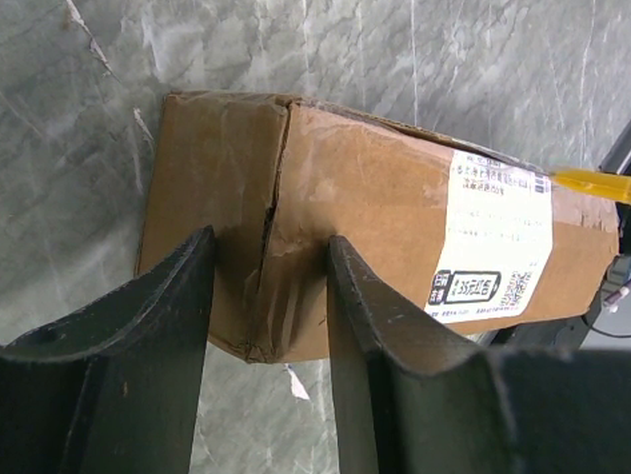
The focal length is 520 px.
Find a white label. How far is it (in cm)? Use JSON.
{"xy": [498, 246], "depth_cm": 19.7}
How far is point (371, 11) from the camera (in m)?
0.245
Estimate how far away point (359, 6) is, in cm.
23.9
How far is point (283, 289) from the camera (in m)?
0.139
